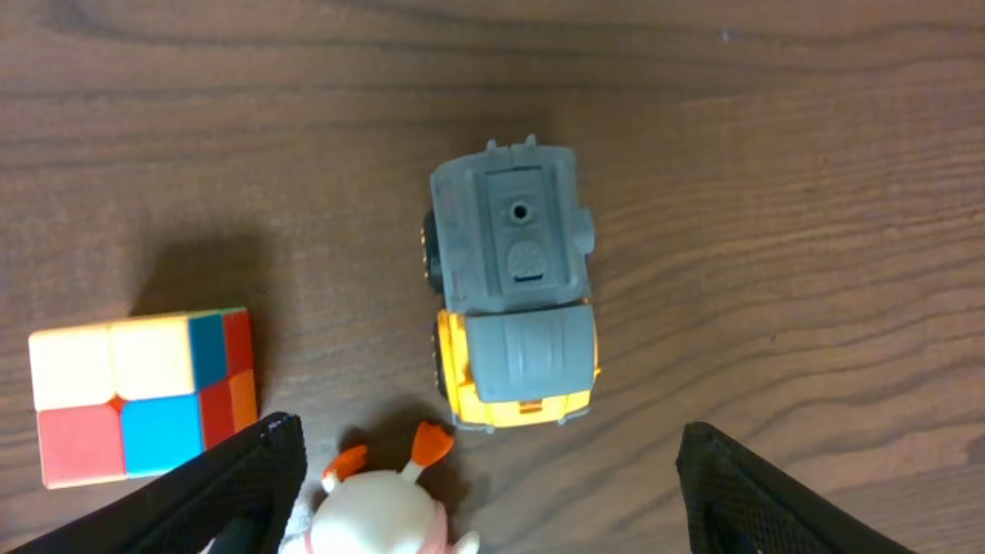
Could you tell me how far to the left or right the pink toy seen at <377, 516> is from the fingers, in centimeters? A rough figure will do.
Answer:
4 centimeters to the left, more or less.
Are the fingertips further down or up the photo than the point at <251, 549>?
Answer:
The fingertips are further up in the photo.
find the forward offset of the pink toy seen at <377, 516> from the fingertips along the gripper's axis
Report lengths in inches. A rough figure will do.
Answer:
Approx. 2 inches.
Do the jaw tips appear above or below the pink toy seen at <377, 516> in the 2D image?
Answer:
The jaw tips appear above the pink toy seen at <377, 516> in the 2D image.
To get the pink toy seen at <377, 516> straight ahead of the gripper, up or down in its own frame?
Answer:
The gripper should go down.
